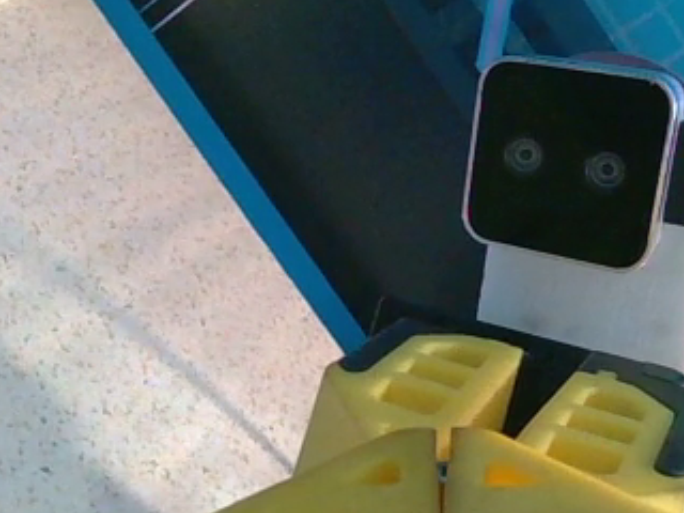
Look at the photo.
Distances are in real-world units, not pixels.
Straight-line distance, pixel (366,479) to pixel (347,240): 0.624 metres.
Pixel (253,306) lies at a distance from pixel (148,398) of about 0.142 metres.
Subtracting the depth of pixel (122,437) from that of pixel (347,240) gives 0.278 metres.
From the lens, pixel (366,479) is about 0.081 metres away.
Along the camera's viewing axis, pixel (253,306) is 0.585 metres out.
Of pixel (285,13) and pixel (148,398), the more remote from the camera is pixel (285,13).
